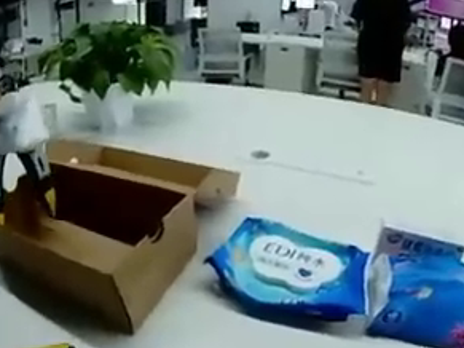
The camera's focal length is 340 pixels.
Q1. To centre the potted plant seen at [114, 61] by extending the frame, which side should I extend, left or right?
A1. left

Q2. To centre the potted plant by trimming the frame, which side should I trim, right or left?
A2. right

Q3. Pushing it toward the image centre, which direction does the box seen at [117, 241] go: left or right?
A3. right

